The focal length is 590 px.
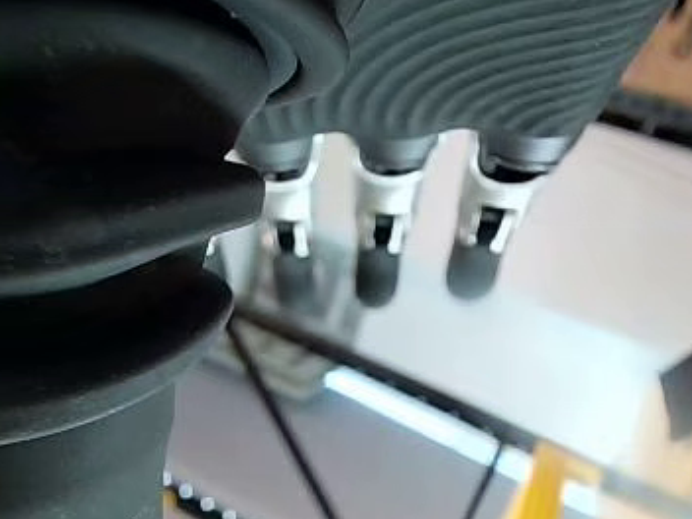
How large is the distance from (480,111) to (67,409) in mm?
79

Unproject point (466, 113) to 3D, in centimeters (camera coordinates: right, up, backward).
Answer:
(2.0, 2.3, -10.5)

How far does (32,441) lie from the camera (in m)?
0.066

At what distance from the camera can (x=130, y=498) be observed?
7.9 centimetres

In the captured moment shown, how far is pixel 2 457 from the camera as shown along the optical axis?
2.58 inches

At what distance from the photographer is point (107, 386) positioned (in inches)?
2.46

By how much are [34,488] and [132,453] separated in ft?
0.043

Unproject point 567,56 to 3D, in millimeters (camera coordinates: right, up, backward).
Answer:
(32, 29, -95)

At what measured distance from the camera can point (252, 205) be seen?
0.076m

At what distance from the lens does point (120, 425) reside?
7.3cm

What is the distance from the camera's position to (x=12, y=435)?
0.192ft

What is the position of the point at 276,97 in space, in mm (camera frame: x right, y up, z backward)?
(-9, 20, -79)

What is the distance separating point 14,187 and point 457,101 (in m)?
0.070

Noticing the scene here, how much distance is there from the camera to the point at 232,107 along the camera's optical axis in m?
0.069

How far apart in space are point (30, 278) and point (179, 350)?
0.021m

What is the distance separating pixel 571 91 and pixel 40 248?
0.280 feet

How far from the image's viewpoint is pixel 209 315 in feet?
0.251
